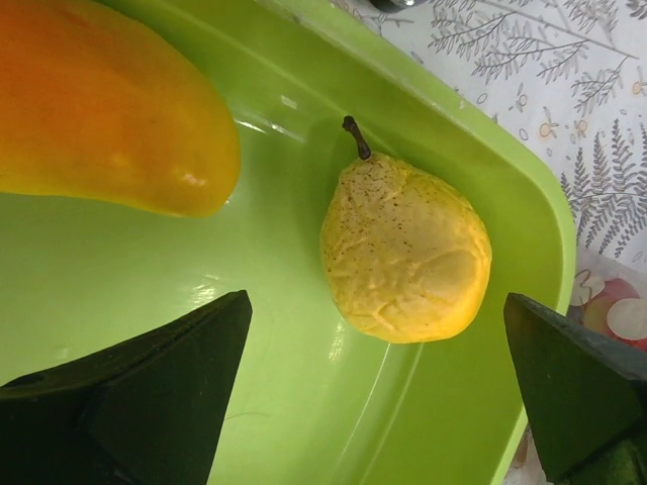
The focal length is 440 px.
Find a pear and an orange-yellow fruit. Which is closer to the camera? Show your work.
Pear: at (405, 248), depth: about 15.6 cm
Orange-yellow fruit: at (82, 102), depth: about 11.5 cm
Depths: 11.5 < 15.6
Answer: orange-yellow fruit
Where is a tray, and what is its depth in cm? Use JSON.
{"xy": [72, 273], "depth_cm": 16.4}
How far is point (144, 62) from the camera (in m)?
0.12
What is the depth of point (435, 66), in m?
0.22
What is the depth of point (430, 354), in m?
0.23
